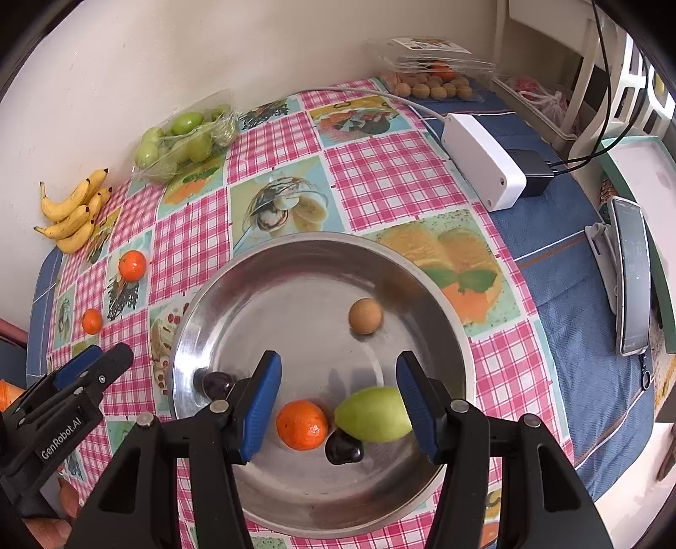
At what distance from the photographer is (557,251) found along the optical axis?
0.192m

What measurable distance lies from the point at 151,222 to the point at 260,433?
13.95 inches

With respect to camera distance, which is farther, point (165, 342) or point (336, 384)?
point (165, 342)

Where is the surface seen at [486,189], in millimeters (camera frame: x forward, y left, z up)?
(210, -147, 99)

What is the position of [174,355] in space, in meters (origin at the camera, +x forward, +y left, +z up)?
(0.184, 0.138, -0.055)

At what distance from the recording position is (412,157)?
255mm

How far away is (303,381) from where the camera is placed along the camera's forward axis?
7.68 inches

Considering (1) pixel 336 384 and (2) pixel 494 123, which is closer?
(1) pixel 336 384

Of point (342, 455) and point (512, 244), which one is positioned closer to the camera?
point (342, 455)

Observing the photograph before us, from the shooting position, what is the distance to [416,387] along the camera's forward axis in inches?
3.48

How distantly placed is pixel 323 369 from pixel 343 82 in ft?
1.466

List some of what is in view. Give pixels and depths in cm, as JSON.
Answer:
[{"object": "bowl", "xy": [401, 281], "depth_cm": 18.5}]

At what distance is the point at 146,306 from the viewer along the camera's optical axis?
9.72 inches

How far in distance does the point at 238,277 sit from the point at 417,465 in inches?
8.07

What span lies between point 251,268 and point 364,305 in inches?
3.89

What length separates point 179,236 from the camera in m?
0.274

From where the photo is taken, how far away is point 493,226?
213mm

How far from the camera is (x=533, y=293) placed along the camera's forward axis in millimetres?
184
